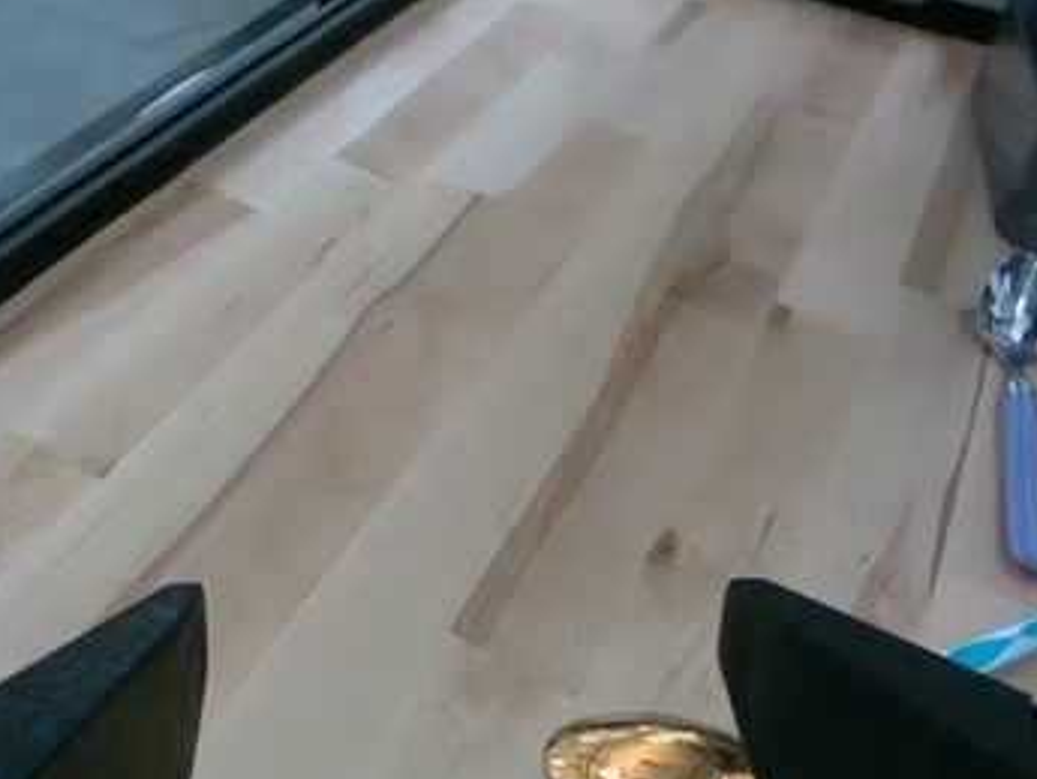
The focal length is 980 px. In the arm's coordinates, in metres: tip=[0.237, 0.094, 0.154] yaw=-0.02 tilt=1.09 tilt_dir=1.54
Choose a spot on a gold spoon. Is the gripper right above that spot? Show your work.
Gold spoon: at (647, 771)
Where the gripper would land: below the picture
Gap right in the picture ≈ 0.069 m
Gap up in the picture ≈ 0.058 m
Picture right, in the arm's axes = (cos(yaw), sin(yaw)) = (cos(-0.02), sin(-0.02)) = (1.000, -0.020)
Picture up, in the arm's axes = (-sin(yaw), cos(yaw)) = (0.020, 1.000)
Move = gap right * picture right + gap up * picture up = 0.069 * (1.000, -0.020) + 0.058 * (0.020, 1.000) = (0.070, 0.057) m
Target = tip + move = (0.237, 0.094) + (0.070, 0.057) = (0.307, 0.151) m
Distance to move = sqrt(0.070^2 + 0.057^2) = 0.090 m
Lined up (within 0.02 m)? 0.090 >= 0.02, so no
